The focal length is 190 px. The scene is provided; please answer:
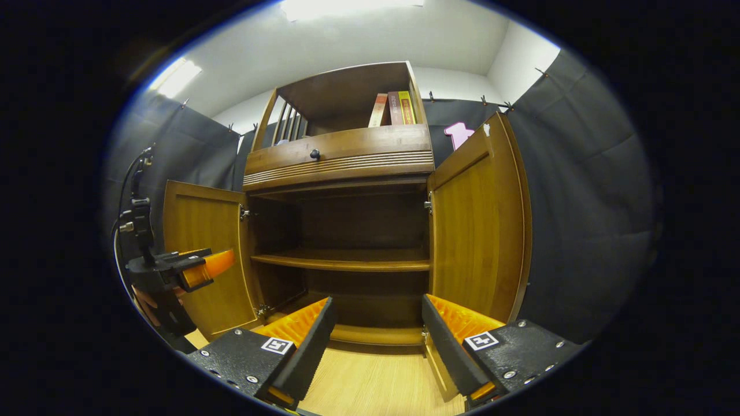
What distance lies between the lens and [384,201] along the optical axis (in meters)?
0.783

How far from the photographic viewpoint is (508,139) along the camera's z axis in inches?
4.23

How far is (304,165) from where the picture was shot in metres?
0.460

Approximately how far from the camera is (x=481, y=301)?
0.506 ft

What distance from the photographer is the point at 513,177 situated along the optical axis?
0.111 metres

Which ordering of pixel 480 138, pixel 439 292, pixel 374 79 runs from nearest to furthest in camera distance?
pixel 480 138 < pixel 439 292 < pixel 374 79

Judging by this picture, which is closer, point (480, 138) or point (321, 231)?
point (480, 138)

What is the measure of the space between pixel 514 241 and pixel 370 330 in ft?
1.946

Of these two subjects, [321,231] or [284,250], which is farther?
[321,231]

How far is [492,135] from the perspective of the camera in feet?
0.417

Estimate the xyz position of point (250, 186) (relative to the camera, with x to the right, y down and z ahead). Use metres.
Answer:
(-0.382, -0.094, 0.486)

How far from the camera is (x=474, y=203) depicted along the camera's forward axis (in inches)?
7.40

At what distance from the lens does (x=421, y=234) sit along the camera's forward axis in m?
0.740

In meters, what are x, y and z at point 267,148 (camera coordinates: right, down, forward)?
(-0.333, -0.232, 0.491)

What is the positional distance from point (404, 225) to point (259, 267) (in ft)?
1.943

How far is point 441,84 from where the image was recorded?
1253 mm

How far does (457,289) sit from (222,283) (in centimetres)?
57.4

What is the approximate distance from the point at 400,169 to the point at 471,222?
252 mm

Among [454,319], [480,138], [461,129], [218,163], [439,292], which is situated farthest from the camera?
[218,163]

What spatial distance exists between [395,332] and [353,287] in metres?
0.341

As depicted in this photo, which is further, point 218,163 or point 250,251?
point 218,163

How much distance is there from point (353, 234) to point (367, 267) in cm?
38.1

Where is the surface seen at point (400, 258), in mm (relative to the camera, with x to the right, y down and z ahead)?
(85, 149, 508)
